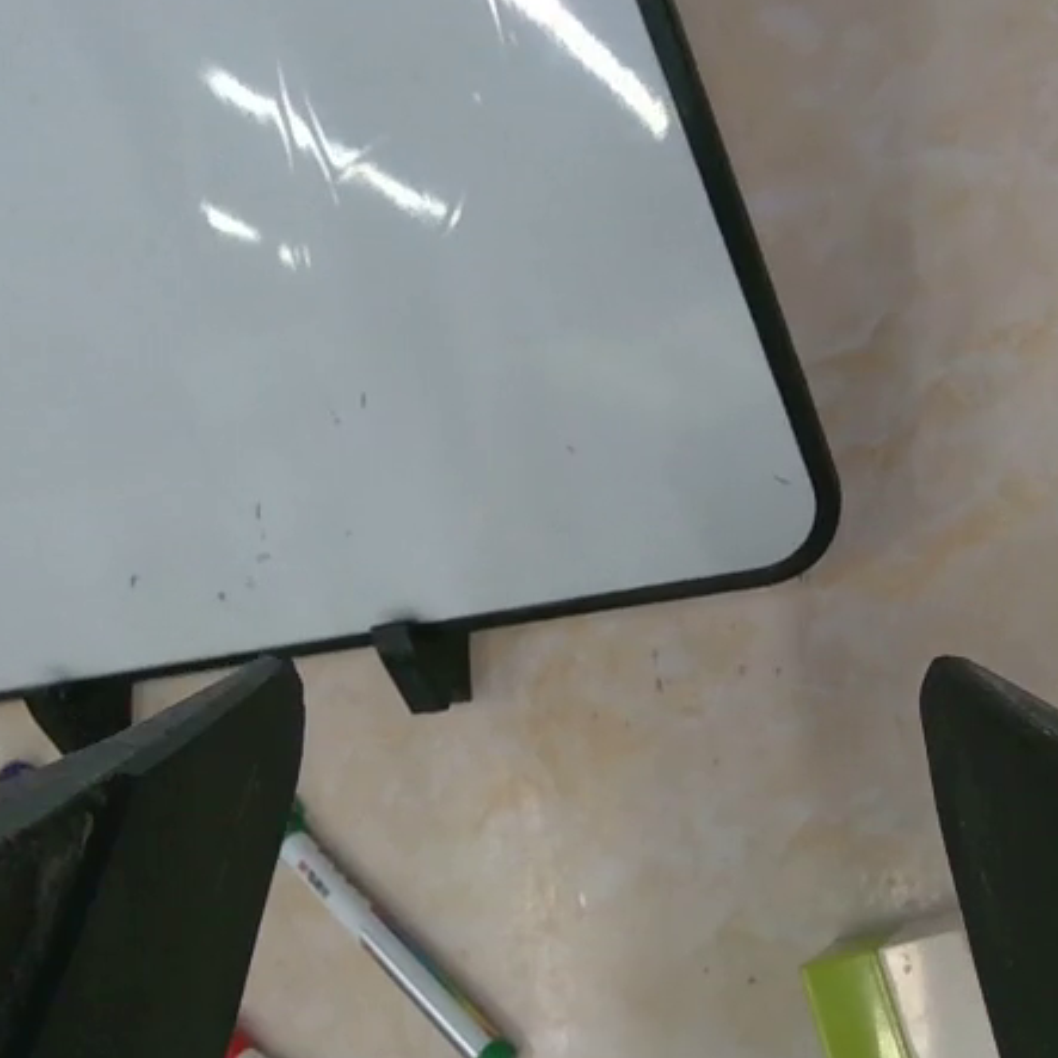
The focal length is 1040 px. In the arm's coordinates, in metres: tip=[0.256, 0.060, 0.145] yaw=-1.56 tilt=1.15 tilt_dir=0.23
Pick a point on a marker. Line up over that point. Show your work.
Marker: at (488, 1052)
Where the gripper would land: (850, 719)
Gap right in the image ≈ -0.109 m
Gap up in the image ≈ -0.091 m
Image right, in the arm's axes = (cos(yaw), sin(yaw)) = (cos(-1.56), sin(-1.56)) = (0.011, -1.000)
Image up, in the arm's axes = (-sin(yaw), cos(yaw)) = (1.000, 0.011)
Move = gap right * image right + gap up * image up = -0.109 * (0.011, -1.000) + (-0.091) * (1.000, 0.011) = (-0.092, 0.108) m
Goal = tip + move = (0.256, 0.060) + (-0.092, 0.108) = (0.164, 0.168) m
Length of the move = sqrt((-0.092)^2 + 0.108^2) = 0.142 m
Lined up before the move (within 0.02 m)? 0.142 >= 0.02, so no
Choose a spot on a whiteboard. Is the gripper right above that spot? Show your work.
Whiteboard: at (199, 335)
Where the gripper would land: (850, 719)
Gap right in the image ≈ -0.133 m
Gap up in the image ≈ 0.092 m
Image right, in the arm's axes = (cos(yaw), sin(yaw)) = (cos(-1.56), sin(-1.56)) = (0.011, -1.000)
Image up, in the arm's axes = (-sin(yaw), cos(yaw)) = (1.000, 0.011)
Move = gap right * image right + gap up * image up = -0.133 * (0.011, -1.000) + 0.092 * (1.000, 0.011) = (0.091, 0.134) m
Goal = tip + move = (0.256, 0.060) + (0.091, 0.134) = (0.347, 0.194) m
Length of the move = sqrt(0.091^2 + 0.134^2) = 0.162 m
Lined up (within 0.02 m)? 0.162 >= 0.02, so no
